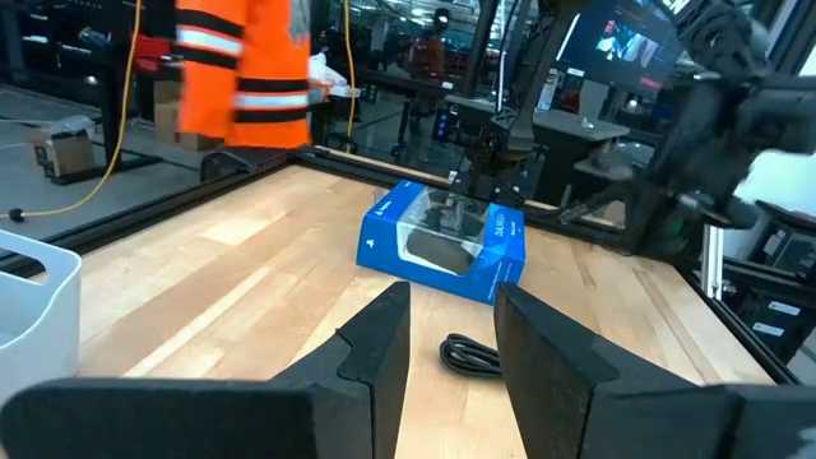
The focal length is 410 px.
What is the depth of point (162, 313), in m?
0.344
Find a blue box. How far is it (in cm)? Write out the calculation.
Pixel: (440, 237)
Edges: (364, 220), (524, 262)
Size in the image = sqrt((524 - 364)^2 + (262 - 220)^2) = 165 px
Actual size: about 18.0 cm
Distance = focal length * actual size / size in the image = 410 * 18.0 / 165 = 44.7 cm
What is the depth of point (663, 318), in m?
0.508
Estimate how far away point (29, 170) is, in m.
2.533
